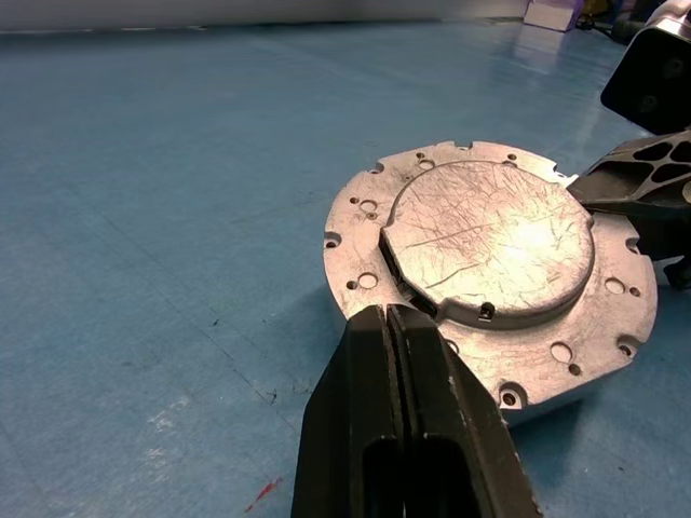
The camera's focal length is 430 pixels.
please estimate depth for pixel (x=11, y=136) 23.7 centimeters
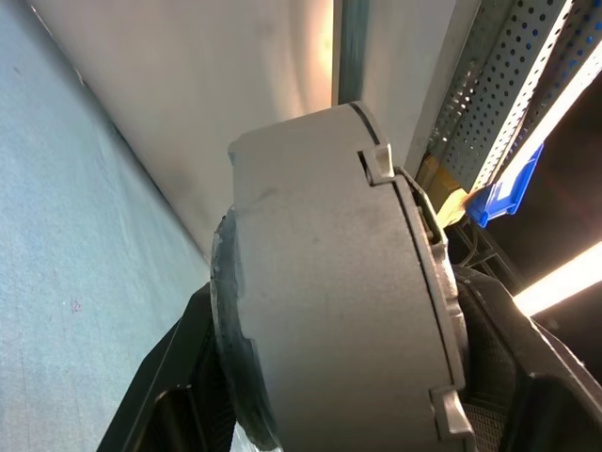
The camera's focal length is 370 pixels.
please estimate depth for pixel (x=21, y=310) 20.6 centimeters
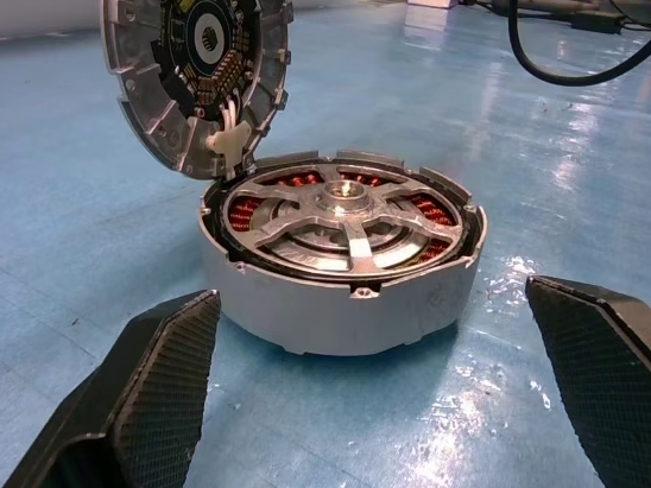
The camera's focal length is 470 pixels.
please estimate depth for pixel (x=196, y=80) 15.1 centimeters
